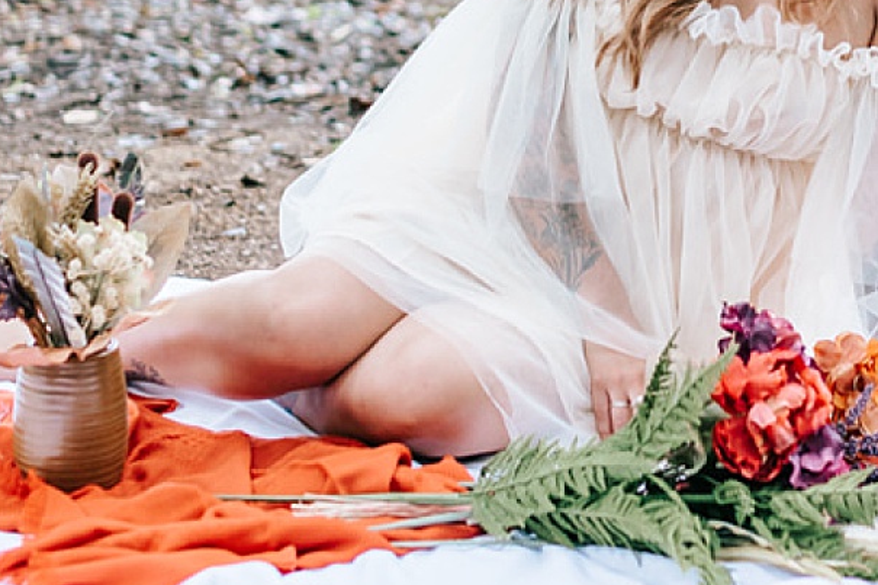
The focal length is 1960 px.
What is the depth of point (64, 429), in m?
2.975
